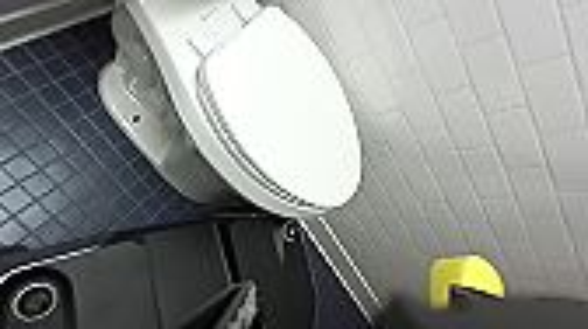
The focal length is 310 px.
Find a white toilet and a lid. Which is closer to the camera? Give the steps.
White toilet: pixel (222, 92), depth ≈ 52.0 cm
Lid: pixel (278, 96), depth ≈ 61.3 cm
Compare the depths: 52.0 < 61.3
Closer: white toilet
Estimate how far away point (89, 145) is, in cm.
78.9
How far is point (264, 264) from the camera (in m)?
0.75
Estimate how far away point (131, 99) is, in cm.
83.8
